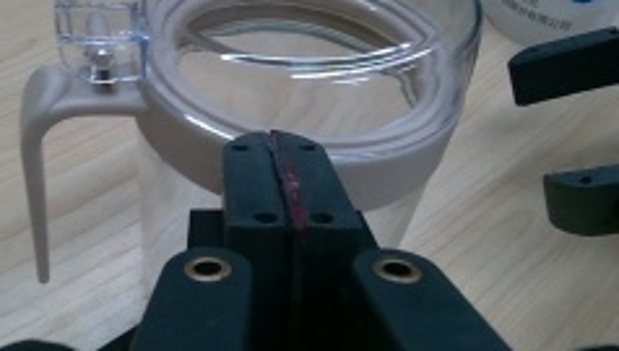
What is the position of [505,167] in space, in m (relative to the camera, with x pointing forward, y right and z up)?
(0.267, 0.085, 0.004)

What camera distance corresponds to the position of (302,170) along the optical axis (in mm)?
91

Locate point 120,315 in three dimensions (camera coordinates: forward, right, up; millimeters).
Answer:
(178, -61, -46)

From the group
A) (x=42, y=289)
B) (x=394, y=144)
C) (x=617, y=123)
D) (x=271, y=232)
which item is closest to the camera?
(x=271, y=232)

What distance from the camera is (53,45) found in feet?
0.890

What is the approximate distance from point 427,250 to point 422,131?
0.391ft

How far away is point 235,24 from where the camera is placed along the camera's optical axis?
0.484 ft

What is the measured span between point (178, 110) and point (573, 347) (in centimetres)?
16.8

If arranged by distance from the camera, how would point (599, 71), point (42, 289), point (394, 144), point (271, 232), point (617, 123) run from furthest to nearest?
point (617, 123)
point (599, 71)
point (42, 289)
point (394, 144)
point (271, 232)

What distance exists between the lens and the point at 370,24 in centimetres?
15.2

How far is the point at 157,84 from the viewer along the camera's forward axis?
0.116 meters

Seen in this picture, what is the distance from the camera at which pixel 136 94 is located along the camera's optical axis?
0.118 m

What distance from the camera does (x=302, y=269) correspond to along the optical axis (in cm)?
7.9

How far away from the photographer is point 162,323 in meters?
0.061

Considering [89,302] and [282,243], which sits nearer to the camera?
[282,243]

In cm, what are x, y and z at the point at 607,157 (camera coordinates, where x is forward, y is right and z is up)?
(28.6, 13.5, 0.9)

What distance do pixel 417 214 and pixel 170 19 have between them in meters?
0.147

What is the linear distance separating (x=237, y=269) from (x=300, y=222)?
0.039ft

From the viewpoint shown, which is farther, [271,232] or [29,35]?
[29,35]

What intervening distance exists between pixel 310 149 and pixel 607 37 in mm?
190

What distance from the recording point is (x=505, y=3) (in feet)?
1.134
